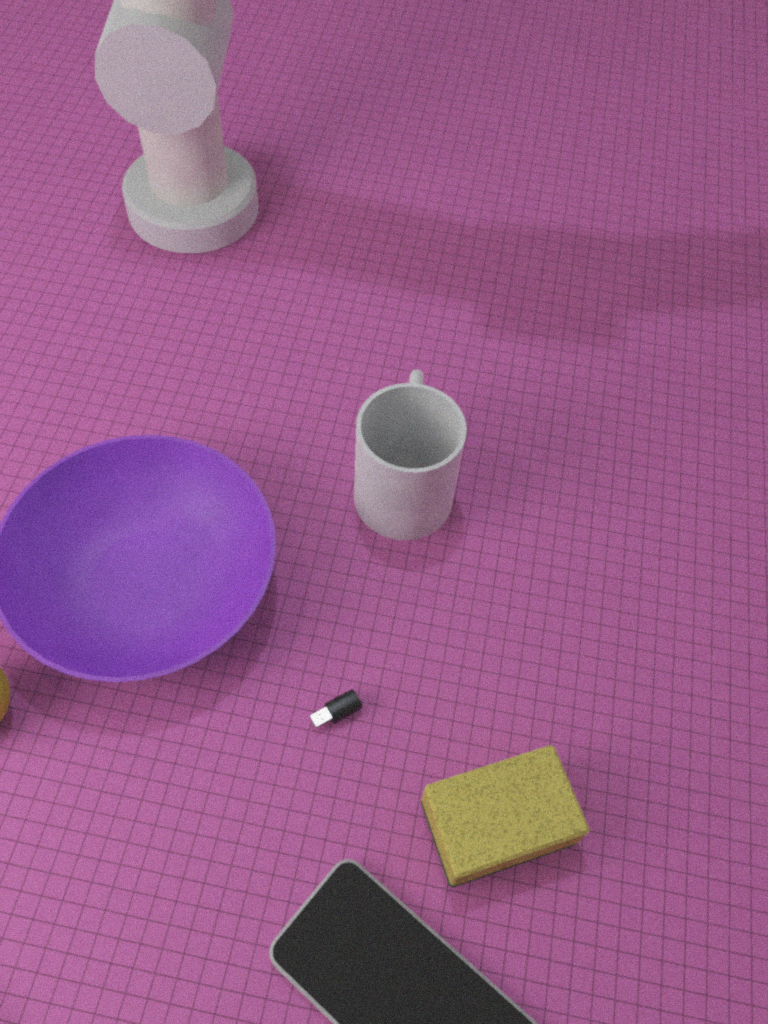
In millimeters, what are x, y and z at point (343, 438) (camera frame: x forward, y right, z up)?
(740, -32, 58)

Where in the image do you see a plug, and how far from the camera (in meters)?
(337,709), 0.610 meters

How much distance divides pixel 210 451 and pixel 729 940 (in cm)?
46.2

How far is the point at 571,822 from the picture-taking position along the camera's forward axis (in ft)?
1.828

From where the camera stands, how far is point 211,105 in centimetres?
71.7

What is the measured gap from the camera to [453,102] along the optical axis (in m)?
0.970

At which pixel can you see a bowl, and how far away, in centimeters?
(134, 558), 67.2 centimeters

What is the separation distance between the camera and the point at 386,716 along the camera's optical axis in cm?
62.3

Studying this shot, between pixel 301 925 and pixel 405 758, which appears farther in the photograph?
pixel 405 758

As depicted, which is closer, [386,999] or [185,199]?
[386,999]

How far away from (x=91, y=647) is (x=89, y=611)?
32mm

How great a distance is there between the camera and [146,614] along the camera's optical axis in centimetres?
65.0

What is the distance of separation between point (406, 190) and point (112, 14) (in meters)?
0.308

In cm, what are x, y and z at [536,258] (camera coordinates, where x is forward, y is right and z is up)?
(85.6, 14.0, 23.3)

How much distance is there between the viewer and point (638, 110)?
0.977m

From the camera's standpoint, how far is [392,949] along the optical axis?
0.542 m

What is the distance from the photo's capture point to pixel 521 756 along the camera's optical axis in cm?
57.7

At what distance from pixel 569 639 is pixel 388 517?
0.155 meters

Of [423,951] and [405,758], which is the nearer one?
[423,951]
